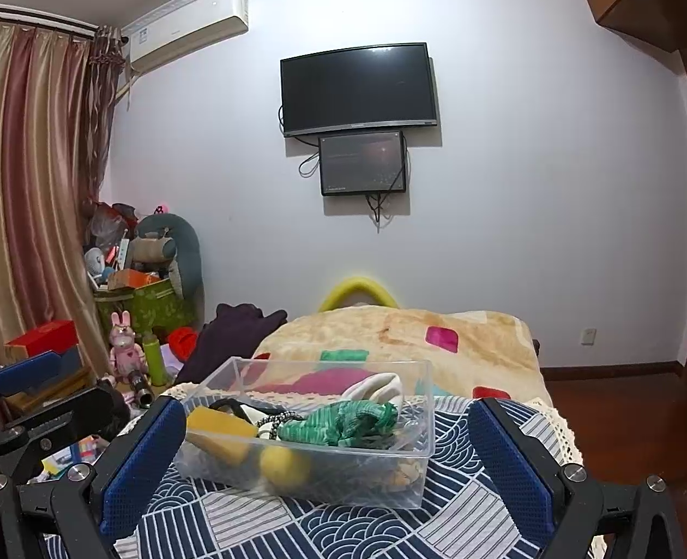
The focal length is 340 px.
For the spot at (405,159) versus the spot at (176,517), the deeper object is the spot at (405,159).
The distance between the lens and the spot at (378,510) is 24 centimeters.
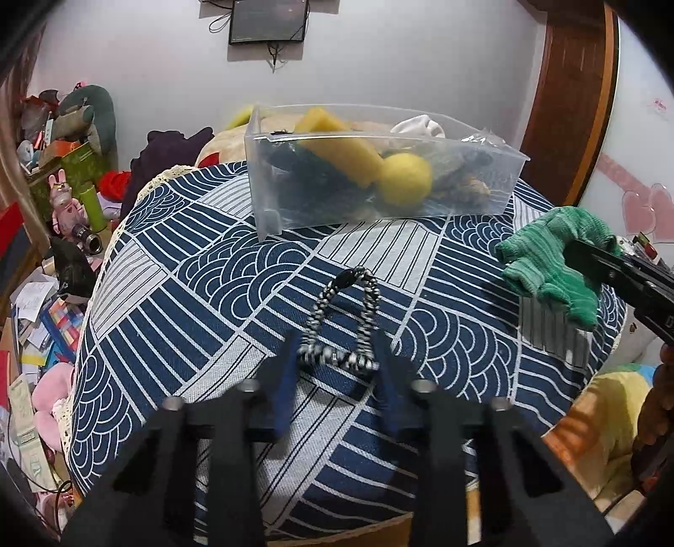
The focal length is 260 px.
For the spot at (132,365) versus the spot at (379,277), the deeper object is the spot at (379,277).
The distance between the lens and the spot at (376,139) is 15 centimeters.
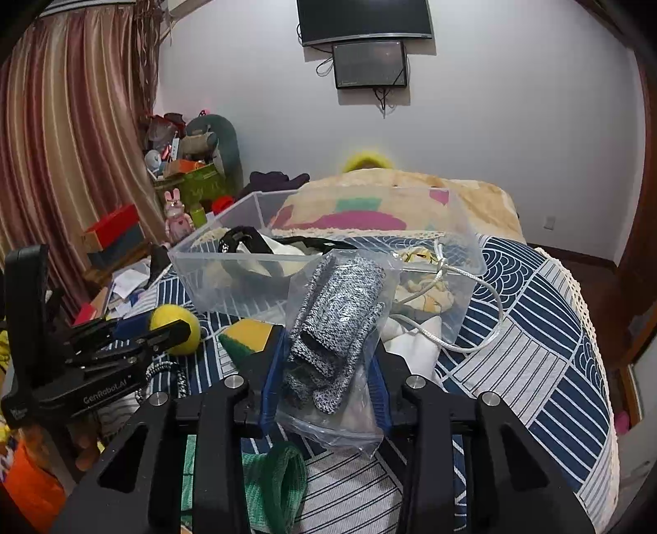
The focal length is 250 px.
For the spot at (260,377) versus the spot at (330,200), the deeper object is the spot at (330,200).
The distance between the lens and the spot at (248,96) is 137 centimeters.
